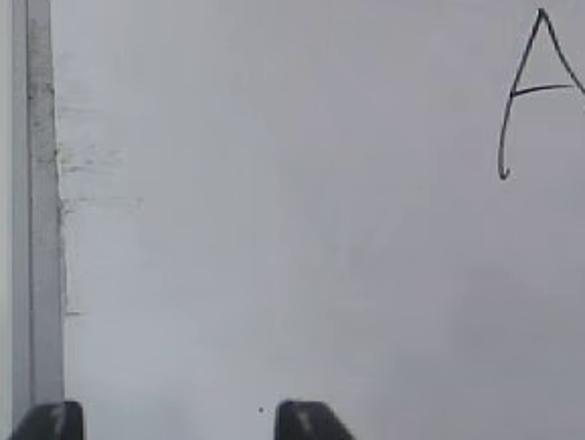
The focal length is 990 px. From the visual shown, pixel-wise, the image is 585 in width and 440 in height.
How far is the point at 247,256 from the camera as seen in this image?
1.250 ft

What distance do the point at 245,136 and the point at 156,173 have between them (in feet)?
0.142

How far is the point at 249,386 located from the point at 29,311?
8.3 centimetres

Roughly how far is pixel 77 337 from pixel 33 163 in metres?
0.083

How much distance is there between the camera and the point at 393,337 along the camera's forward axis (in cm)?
37.1

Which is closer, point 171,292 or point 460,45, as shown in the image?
point 171,292

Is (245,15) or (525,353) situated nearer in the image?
(525,353)

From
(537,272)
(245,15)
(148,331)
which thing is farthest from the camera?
(245,15)

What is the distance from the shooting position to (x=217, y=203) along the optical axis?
39.4 centimetres

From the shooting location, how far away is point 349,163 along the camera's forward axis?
41.9 cm

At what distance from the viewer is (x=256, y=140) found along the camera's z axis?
41.8cm

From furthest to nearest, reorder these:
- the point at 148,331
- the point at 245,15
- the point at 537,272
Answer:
the point at 245,15 > the point at 537,272 > the point at 148,331

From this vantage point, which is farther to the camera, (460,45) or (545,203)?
(460,45)

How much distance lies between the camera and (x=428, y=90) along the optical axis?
1.491 feet

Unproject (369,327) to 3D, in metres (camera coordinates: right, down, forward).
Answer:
(0.028, 0.039, 0.372)

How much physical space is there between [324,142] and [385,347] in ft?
0.323

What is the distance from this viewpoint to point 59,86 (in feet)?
1.370

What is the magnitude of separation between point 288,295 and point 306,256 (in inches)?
0.78

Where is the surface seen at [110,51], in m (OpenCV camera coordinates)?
(-0.081, -0.075, 0.435)

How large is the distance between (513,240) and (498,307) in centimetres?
3.4

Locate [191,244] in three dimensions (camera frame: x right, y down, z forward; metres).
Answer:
(-0.039, 0.009, 0.379)

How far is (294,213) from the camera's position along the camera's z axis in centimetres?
39.8

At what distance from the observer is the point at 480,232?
0.409 meters
